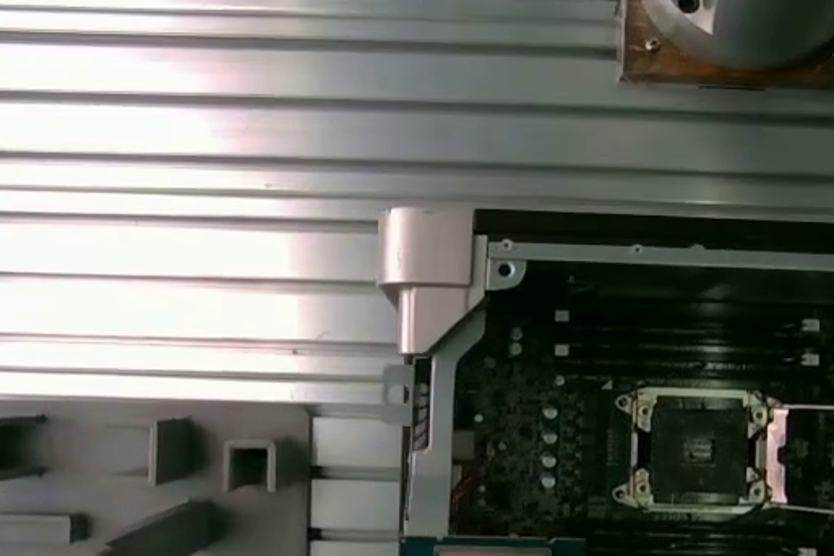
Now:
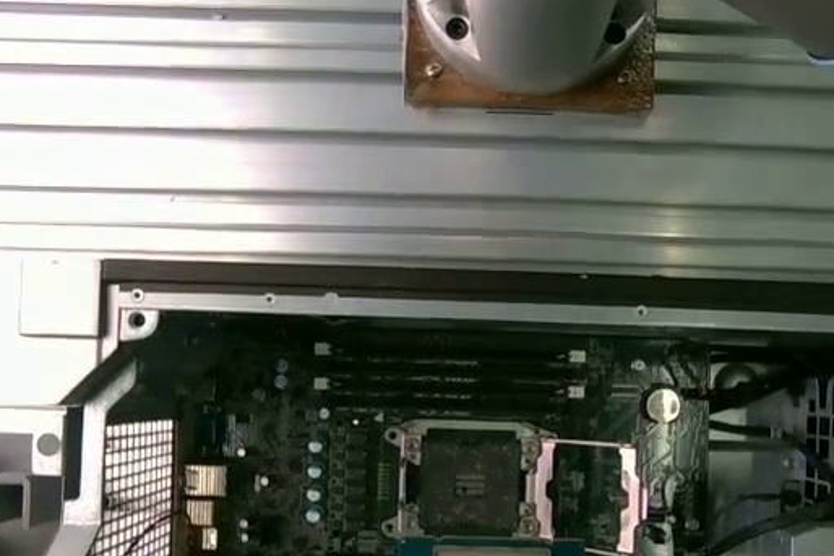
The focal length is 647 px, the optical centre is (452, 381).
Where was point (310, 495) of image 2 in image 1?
[545, 461]
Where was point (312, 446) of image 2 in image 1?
[547, 412]
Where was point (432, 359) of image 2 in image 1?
[661, 327]
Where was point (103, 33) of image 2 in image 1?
[319, 8]
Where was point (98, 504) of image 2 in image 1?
[448, 457]
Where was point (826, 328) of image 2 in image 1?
out of view
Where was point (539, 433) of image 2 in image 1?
[766, 401]
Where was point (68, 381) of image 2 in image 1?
[435, 330]
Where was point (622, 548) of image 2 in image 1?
out of view
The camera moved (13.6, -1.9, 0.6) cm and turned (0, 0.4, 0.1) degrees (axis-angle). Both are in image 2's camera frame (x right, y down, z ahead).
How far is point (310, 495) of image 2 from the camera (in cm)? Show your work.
In image 1: (545, 461)
Lens distortion: small
With the camera's turn undone = (545, 461) rotated by (0, -0.4, -0.1) degrees = (541, 461)
Shift in x = 541 − 310 = 231 px
Pixels from centre = 541 − 452 = 89 px
Depth = (focal length × move right − pixels from centre × move ahead) ÷ shift = (647 × 13.6 − 89 × 0.6) ÷ 231 = (8799.2 − 53.4) ÷ 231 = 8745.8 ÷ 231 = 37.9 cm
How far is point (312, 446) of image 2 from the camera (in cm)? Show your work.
In image 1: (547, 412)
Lens distortion: small
With the camera's turn undone = (547, 412) rotated by (0, -0.4, -0.1) degrees = (542, 412)
Shift in x = 542 − 312 = 230 px
Pixels from centre = 542 − 452 = 90 px
Depth = (focal length × move right − pixels from centre × move ahead) ÷ shift = (647 × 13.6 − 90 × 0.6) ÷ 230 = (8799.2 − 54) ÷ 230 = 8745.2 ÷ 230 = 38.0 cm
